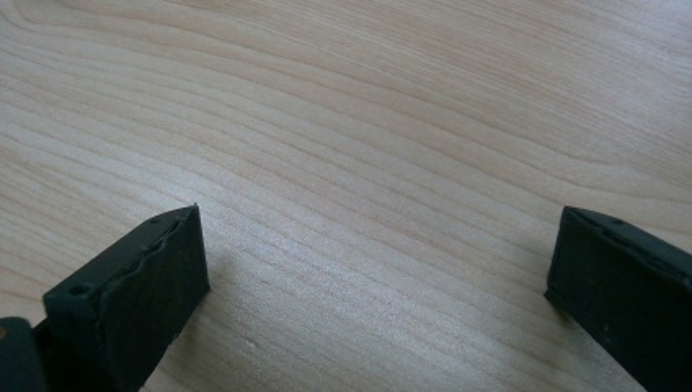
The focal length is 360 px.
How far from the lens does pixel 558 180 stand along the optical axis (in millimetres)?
111

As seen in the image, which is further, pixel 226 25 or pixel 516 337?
pixel 226 25

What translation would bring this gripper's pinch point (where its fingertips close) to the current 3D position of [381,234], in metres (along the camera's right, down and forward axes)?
(0.002, 0.005, -0.009)

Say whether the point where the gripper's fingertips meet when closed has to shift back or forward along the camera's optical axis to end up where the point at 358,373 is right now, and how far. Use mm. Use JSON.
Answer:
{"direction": "back", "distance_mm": 24}

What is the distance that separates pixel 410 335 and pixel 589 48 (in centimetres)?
12.9

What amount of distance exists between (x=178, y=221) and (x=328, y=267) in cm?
4.2

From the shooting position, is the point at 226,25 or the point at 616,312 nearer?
the point at 616,312

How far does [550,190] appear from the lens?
109mm

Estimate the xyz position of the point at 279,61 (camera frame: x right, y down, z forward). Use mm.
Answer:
(-25, -51, 135)

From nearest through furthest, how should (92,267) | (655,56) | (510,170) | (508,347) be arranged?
(92,267) → (508,347) → (510,170) → (655,56)

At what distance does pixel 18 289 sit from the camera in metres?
0.099

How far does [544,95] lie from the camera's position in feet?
0.413

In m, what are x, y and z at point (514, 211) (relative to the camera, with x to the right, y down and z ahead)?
(0.051, 0.005, 0.106)

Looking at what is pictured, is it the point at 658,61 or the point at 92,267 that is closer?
the point at 92,267

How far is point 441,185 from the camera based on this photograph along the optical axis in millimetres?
111

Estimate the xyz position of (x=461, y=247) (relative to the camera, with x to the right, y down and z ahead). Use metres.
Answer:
(0.033, 0.015, 0.102)

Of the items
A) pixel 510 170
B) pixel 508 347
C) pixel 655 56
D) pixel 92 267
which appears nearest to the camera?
pixel 92 267

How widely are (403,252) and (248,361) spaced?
0.050m

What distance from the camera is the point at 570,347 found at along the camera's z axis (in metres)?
0.090

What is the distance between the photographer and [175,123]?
0.122 metres

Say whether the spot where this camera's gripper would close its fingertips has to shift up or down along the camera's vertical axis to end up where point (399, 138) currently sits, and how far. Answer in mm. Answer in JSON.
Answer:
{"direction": "up", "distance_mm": 26}

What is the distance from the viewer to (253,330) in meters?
0.093

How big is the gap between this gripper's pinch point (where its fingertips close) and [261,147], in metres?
0.043

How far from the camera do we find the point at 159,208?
0.109 meters

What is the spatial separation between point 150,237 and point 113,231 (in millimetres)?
49

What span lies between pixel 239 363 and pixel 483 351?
0.205 feet
